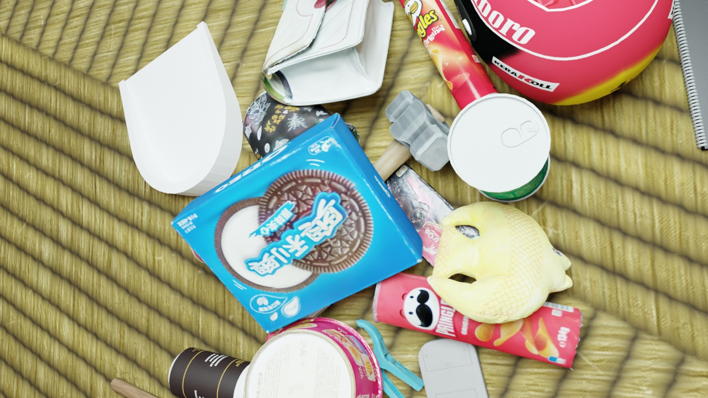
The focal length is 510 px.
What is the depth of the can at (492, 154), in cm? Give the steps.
Opposite edges: (500, 93), (500, 202)
True size ~ 12.3 cm
Apparent size = 202 - 93 = 109 px
Distance from the camera = focal length * true size / apparent size = 510 * 12.3 / 109 = 57.6 cm
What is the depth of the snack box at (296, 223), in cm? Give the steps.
Opposite edges: (217, 277), (381, 177)
True size ~ 23.3 cm
Apparent size = sqrt((381 - 217)**2 + (277 - 177)**2) = 192 px
Distance from the camera = focal length * true size / apparent size = 510 * 23.3 / 192 = 61.9 cm
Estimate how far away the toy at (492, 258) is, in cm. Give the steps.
Opposite edges: (427, 280), (572, 280)
True size ~ 16.5 cm
Apparent size = 572 - 427 = 145 px
Distance from the camera = focal length * true size / apparent size = 510 * 16.5 / 145 = 58.0 cm
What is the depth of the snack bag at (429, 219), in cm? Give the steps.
Opposite edges: (399, 168), (474, 239)
True size ~ 13.5 cm
Apparent size = sqrt((474 - 399)**2 + (239 - 168)**2) = 103 px
Distance from the camera = focal length * true size / apparent size = 510 * 13.5 / 103 = 66.8 cm
